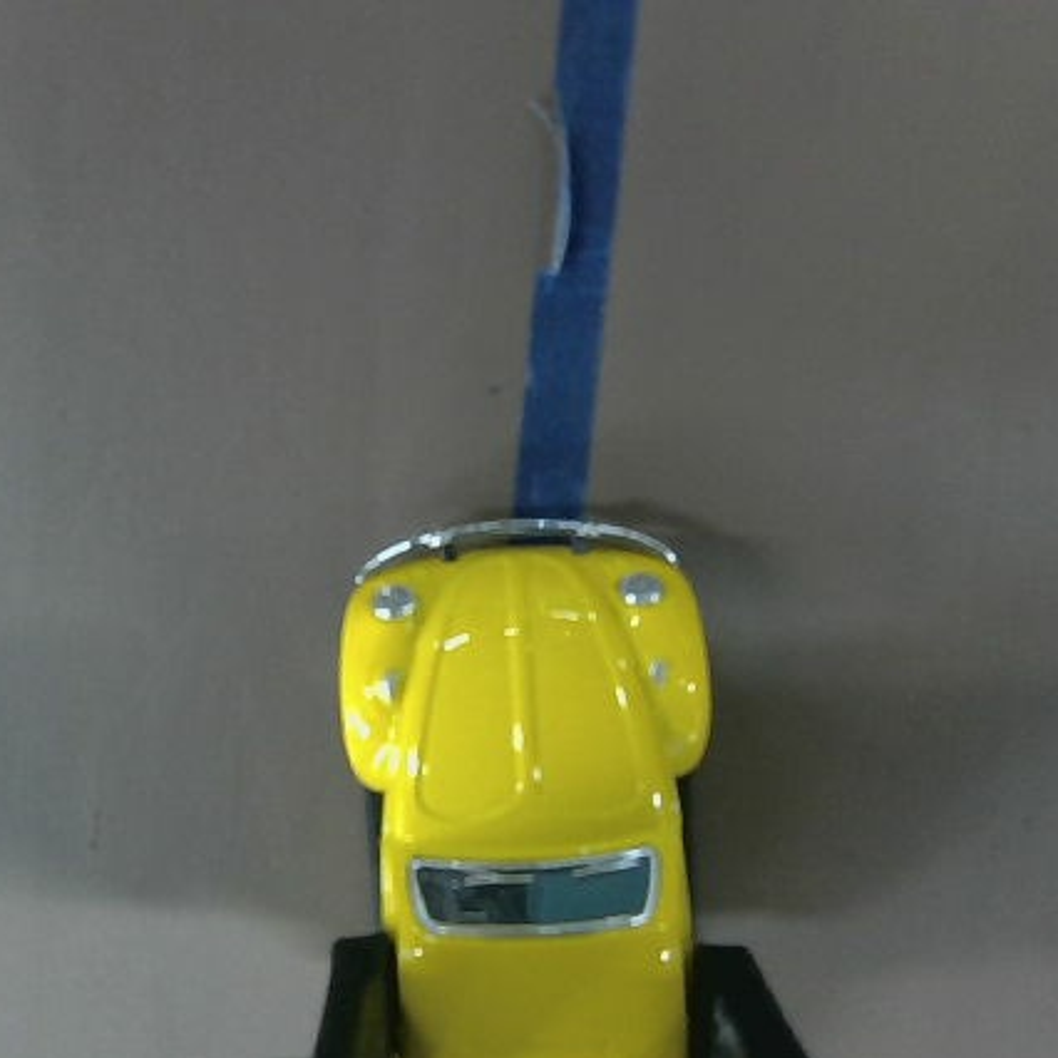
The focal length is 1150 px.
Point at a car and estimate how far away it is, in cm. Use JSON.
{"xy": [525, 659], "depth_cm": 14.3}
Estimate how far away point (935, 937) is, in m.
0.167
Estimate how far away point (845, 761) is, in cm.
16.2
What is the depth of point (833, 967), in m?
0.168
